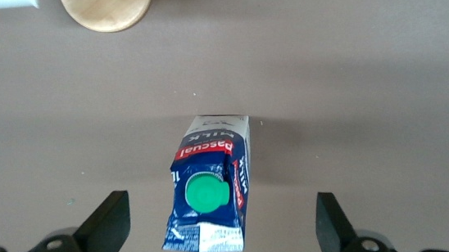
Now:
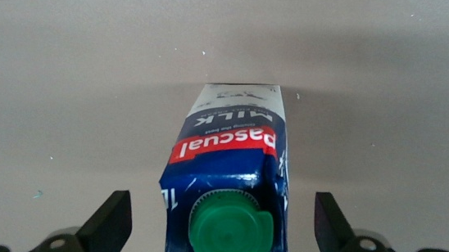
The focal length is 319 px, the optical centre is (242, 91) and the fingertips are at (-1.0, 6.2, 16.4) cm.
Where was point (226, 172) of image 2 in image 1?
[205, 163]
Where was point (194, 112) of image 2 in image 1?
[188, 134]
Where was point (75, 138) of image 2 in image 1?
[101, 158]
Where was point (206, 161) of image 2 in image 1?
[195, 158]
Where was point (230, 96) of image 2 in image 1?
[211, 123]
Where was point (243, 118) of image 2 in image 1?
[216, 136]
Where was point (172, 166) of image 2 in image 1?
[177, 161]
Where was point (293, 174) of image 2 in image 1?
[257, 179]
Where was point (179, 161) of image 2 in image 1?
[180, 158]
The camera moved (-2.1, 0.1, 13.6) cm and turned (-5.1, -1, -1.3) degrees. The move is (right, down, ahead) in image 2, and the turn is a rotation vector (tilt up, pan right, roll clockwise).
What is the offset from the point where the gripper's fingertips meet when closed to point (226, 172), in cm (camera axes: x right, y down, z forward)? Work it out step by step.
In image 1: (205, 163)
Lens distortion: small
Without the rotation = (205, 163) rotated by (5.1, 1, 1.3) degrees = (210, 133)
Shift in y = 133 - 172 = -39 px
Pixels from centre = 133 - 91 = 42 px
Depth = (focal length · move down - pixels from centre · move ahead) / shift = (319 · 0.1 - 42 · 13.6) / (-39) = (31.9 - 571.2) / (-39) = -539.3 / (-39) = 13.8 cm
Right of the camera = (x - centre x) · depth / focal length = (226 - 242) · 13.8 / 319 = -0.7 cm
Down from the camera = (y - centre y) · depth / focal length = (172 - 91) · 13.8 / 319 = 3.5 cm
From the fingertips = (right, down, depth) - fingertips = (-0.7, 3.5, 13.8) - (-1.0, 6.2, 16.4) = (0.3, -2.7, -2.6) cm
Would the fingertips close on that exact spot? no
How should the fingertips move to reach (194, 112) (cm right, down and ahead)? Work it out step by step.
In image 1: (188, 134)
Lens distortion: small
Without the rotation = (188, 134) rotated by (5.1, 1, 1.3) degrees = (193, 104)
Shift in y = 104 - 112 = -8 px, too small to triangulate
Estimated depth ≈ 21.4 cm
Right of the camera = (x - centre x) · depth / focal length = (194 - 242) · 21.4 / 319 = -3.2 cm
Down from the camera = (y - centre y) · depth / focal length = (112 - 91) · 21.4 / 319 = 1.4 cm
From the fingertips = (right, down, depth) - fingertips = (-3.2, 1.4, 21.4) - (-1.0, 6.2, 16.4) = (-2.2, -4.8, 5.0) cm
Would the fingertips close on that exact spot? no
